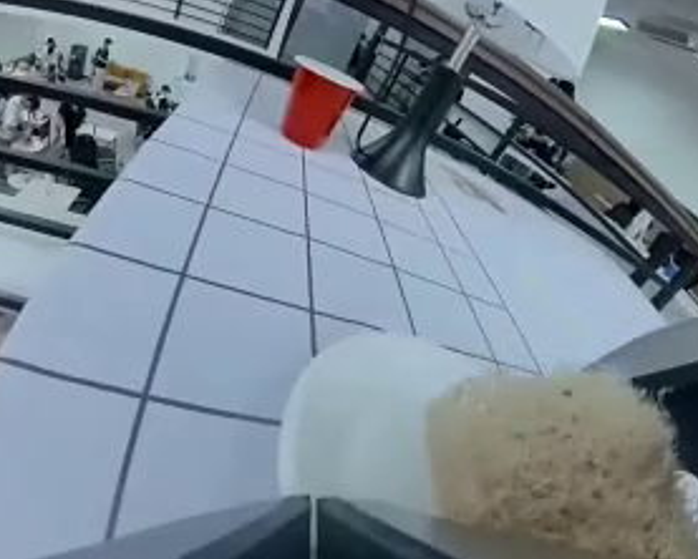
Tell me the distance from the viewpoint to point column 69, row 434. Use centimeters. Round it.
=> 10 centimeters.
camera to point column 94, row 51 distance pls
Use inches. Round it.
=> 194 inches.
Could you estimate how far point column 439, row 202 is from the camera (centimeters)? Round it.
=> 47 centimeters.
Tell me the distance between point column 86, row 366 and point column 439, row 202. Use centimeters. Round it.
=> 43 centimeters.
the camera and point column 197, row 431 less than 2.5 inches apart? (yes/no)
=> No.
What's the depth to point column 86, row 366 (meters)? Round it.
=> 0.12 meters.
